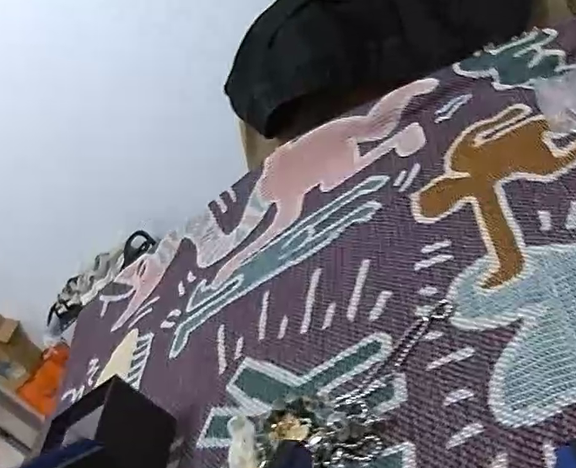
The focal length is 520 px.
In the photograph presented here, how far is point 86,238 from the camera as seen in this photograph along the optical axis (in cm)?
215.3

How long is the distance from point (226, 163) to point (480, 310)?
1.752 m

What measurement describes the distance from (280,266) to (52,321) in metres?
2.026

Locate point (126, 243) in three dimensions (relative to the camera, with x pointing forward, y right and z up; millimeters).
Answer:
(2038, -656, -18)

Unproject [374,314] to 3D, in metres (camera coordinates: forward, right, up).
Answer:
(0.298, 0.051, -0.047)

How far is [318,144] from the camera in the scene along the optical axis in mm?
528

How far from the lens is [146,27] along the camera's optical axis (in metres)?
1.682

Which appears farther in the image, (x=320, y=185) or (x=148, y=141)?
(x=148, y=141)

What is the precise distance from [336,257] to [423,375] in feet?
0.491

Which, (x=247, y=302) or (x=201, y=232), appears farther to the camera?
(x=201, y=232)

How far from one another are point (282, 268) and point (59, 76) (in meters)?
1.747

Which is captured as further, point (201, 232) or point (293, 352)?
point (201, 232)

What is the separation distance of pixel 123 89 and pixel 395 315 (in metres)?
1.763

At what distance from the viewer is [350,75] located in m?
0.680

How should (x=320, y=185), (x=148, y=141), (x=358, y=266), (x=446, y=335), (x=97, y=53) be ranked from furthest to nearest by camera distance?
(x=148, y=141) > (x=97, y=53) > (x=320, y=185) > (x=358, y=266) > (x=446, y=335)

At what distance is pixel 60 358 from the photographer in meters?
2.430

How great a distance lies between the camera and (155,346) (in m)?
0.484

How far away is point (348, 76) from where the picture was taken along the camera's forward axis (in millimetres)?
680

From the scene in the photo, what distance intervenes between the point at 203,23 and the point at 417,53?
1243mm

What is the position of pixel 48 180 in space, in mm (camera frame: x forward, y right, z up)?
(2007, -1012, 253)

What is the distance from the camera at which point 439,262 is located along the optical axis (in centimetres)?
29.5

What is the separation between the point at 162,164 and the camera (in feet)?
6.411

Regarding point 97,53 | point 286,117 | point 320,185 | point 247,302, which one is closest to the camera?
point 247,302
